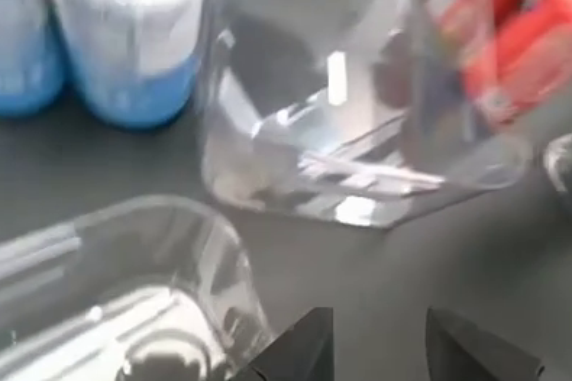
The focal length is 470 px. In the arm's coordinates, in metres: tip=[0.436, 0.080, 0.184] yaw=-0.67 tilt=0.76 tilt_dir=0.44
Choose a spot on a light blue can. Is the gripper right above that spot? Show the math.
Light blue can: pixel (129, 21)
Where the gripper would land: (241, 372)
Error right in the image ≈ -0.075 m
Error up in the image ≈ 0.133 m
Image right, in the arm's axes = (cos(yaw), sin(yaw)) = (cos(-0.67), sin(-0.67)) = (0.784, -0.621)
Image up, in the arm's axes = (-sin(yaw), cos(yaw)) = (0.621, 0.784)
Move = error right × image right + error up × image up = -0.075 × (0.784, -0.621) + 0.133 × (0.621, 0.784) = (0.024, 0.151) m
New position = tip + move = (0.436, 0.080) + (0.024, 0.151) = (0.460, 0.231) m
Length of the move = √(0.024² + 0.151²) = 0.153 m
Lined up (within 0.02 m)? 0.153 ≥ 0.02, so no
